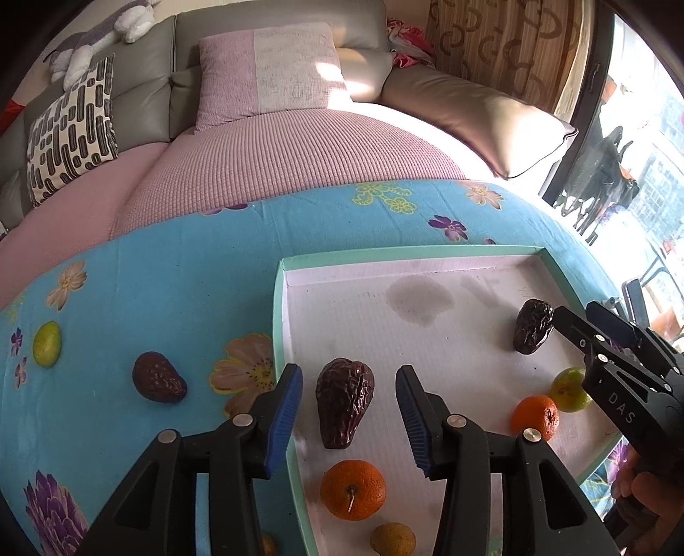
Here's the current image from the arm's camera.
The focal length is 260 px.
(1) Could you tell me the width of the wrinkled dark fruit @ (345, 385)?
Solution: 0.029 m
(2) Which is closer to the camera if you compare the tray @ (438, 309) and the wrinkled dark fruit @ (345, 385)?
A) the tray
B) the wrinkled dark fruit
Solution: B)
